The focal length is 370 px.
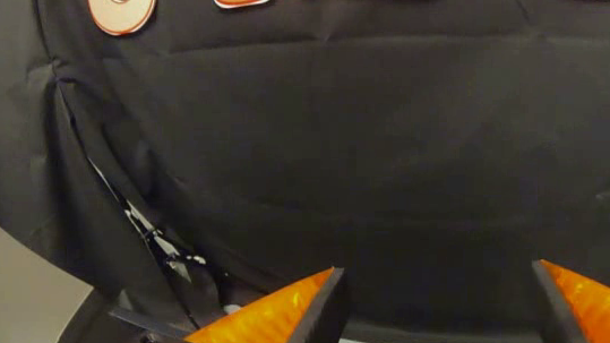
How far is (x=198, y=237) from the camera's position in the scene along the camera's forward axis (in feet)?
3.87

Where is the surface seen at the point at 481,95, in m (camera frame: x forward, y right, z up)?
(0.486, 0.255, 0.127)

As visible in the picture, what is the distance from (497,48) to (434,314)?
2.623ft

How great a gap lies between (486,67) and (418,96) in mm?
116

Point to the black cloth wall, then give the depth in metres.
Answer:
[439,135], 0.553 metres

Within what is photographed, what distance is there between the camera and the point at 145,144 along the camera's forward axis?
0.98 metres

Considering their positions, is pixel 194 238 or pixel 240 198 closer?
pixel 240 198

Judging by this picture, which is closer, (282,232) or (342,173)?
(342,173)

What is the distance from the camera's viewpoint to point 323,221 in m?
0.80

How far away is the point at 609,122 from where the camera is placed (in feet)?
1.39

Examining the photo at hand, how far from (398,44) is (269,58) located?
0.726 ft

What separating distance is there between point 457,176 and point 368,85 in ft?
0.76

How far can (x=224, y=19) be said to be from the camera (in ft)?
1.94

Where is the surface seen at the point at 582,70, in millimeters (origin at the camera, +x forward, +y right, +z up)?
(400, 386, 163)

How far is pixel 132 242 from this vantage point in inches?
44.86

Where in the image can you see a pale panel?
(8, 296)

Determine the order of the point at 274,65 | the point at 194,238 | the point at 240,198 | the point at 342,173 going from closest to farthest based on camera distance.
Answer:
the point at 274,65 < the point at 342,173 < the point at 240,198 < the point at 194,238

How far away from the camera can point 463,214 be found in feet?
2.08

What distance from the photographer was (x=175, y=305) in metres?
1.28
